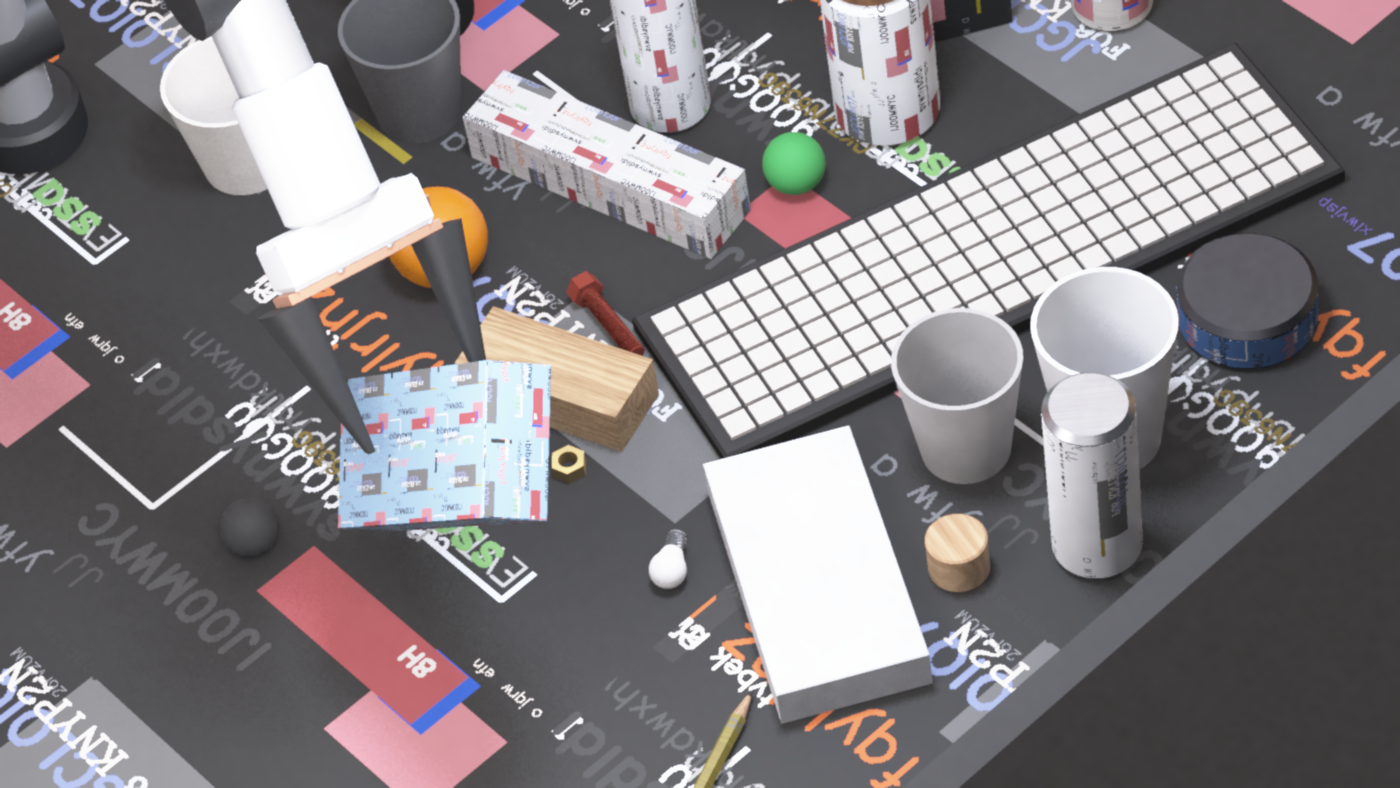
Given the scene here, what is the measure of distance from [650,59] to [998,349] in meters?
0.326

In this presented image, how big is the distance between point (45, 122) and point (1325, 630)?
0.966 meters

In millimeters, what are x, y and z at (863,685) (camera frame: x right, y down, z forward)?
(94, 167, 2398)

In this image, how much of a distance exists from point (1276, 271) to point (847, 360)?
0.265m

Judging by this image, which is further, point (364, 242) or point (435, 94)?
point (435, 94)

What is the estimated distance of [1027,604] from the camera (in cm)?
244.1

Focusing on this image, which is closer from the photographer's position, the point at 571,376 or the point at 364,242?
the point at 364,242

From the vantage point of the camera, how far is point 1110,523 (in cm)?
240.2

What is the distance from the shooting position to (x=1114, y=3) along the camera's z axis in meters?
2.694

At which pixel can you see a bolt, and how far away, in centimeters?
(592, 299), 260.7 centimeters

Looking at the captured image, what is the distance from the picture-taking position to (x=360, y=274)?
2.661 meters

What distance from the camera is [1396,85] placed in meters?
2.663

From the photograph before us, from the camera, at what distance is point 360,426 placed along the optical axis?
7.579 ft

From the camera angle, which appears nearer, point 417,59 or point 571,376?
point 571,376

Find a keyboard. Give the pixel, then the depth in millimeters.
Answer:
(984,247), 2594 millimeters

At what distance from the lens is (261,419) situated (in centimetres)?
259.5

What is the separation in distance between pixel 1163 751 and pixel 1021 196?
0.566 m

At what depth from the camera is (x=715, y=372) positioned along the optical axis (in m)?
2.555

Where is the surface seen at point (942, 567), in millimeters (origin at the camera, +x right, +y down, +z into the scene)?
(141, 101, 2436)
